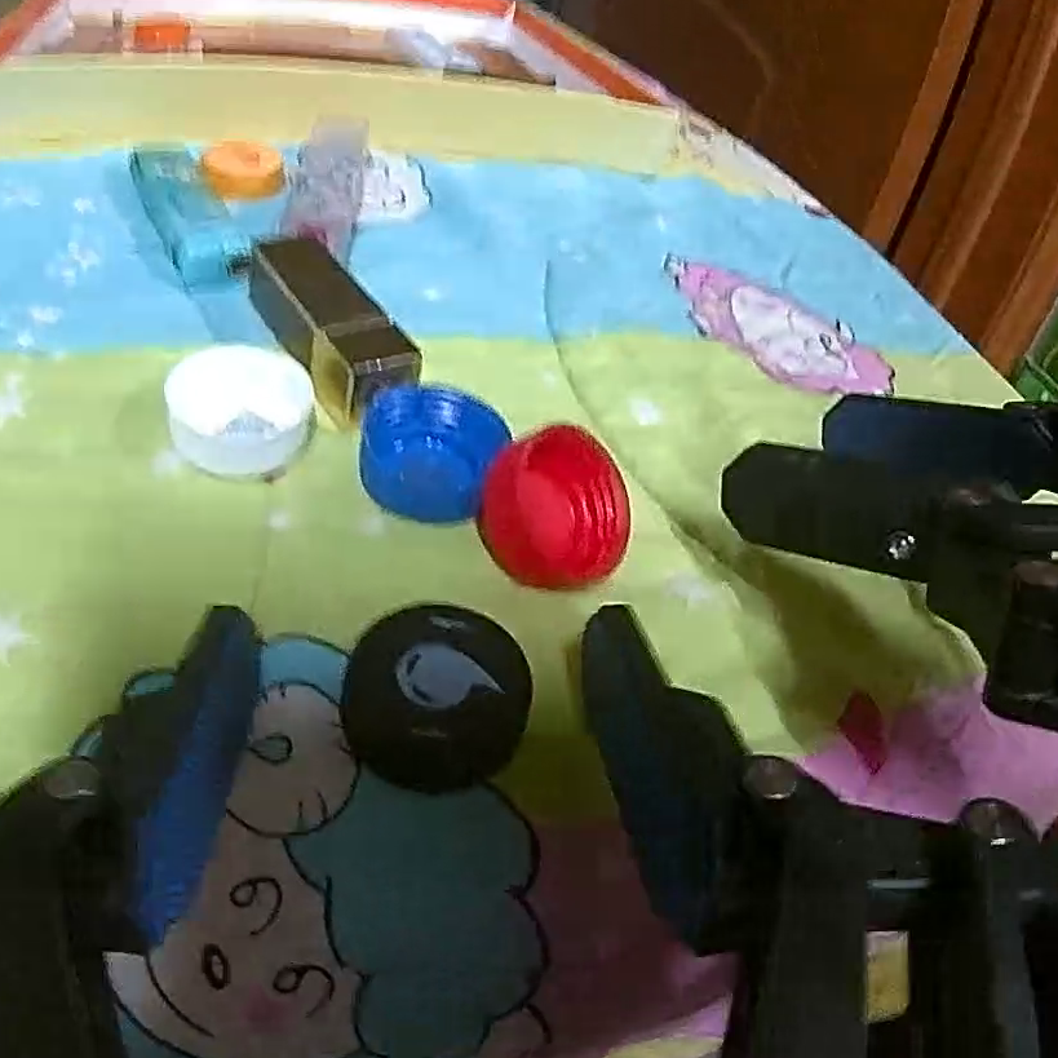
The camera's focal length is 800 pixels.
Does the right half of the photo contain less or more of the gold box at column 333, row 324 than the left half? Answer: Less.
If the black cap at column 434, row 699 slid steadily rightward across the picture while the white cap at column 237, row 411 stayed put, would their side-to-side gap shrink at first? Answer: No.
Would moving the orange cap at column 243, row 169 rightward in the camera view bring it horizontally closer to the red cap at column 553, row 508? Answer: Yes.
Would shifting the white cap at column 237, row 411 to the right, in the camera's view, reduce its clearance from the blue cap at column 428, row 454? Answer: Yes.
A scan reads the image's pixels row by row starting from the top. Which does it reach first, the red cap at column 553, row 508 or the orange cap at column 243, row 169? Answer: The orange cap.
